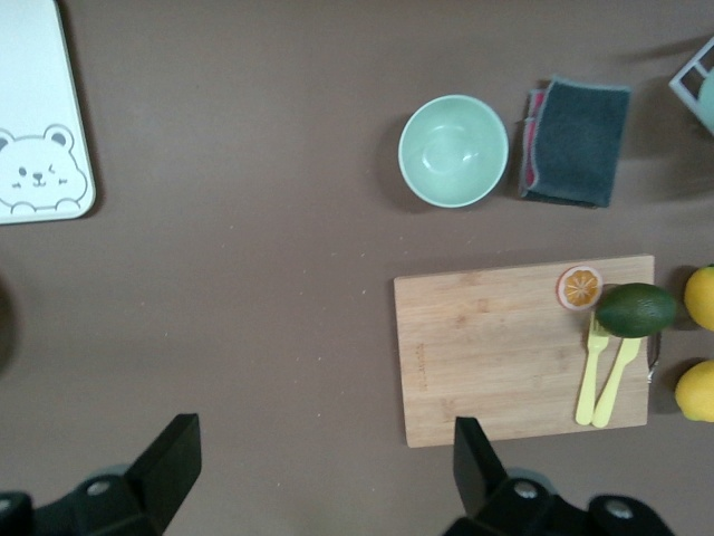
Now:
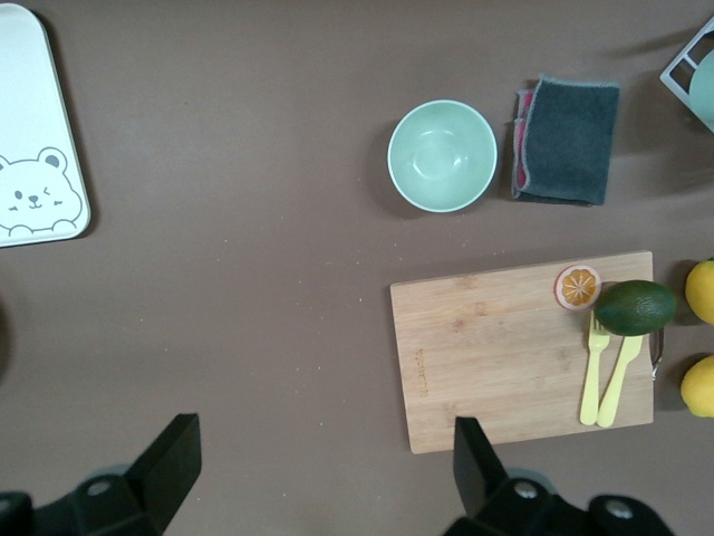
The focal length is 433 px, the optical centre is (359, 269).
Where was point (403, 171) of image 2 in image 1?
[412, 165]
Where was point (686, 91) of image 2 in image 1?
[695, 98]
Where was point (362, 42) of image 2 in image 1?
[377, 34]
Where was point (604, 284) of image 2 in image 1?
[605, 286]
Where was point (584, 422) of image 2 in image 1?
[579, 422]
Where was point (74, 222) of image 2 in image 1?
[78, 202]
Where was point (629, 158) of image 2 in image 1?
[636, 161]
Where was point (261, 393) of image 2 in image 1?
[260, 382]
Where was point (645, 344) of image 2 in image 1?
[643, 347]
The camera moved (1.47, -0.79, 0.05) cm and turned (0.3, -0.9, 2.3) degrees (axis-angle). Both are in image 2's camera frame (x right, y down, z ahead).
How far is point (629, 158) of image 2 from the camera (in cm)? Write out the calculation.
Match in image 1: (636, 161)
Lens distortion: small
Corrected for the turn = (636, 161) rotated by (-0.3, 0.9, -2.3) degrees = (641, 151)
Parallax in x = 641 - 629 = 12 px
Pixels from centre = 641 - 359 = 282 px
Depth = (focal length × move right - pixels from centre × move ahead) / parallax = (433 × 1.47 - 282 × 0.05) / 12 = (636.51 - 14.1) / 12 = 622.41 / 12 = 51.9 cm
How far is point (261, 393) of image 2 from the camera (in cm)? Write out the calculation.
Match in image 1: (260, 382)
Lens distortion: small
Corrected for the turn = (260, 382) rotated by (-0.3, 0.9, -2.3) degrees = (272, 388)
Parallax in x = 272 - 261 = 11 px
Pixels from centre = 272 - 359 = -87 px
Depth = (focal length × move right - pixels from centre × move ahead) / parallax = (433 × 1.47 - (-87) × 0.05) / 11 = (636.51 - (-4.35)) / 11 = 640.86 / 11 = 58.3 cm
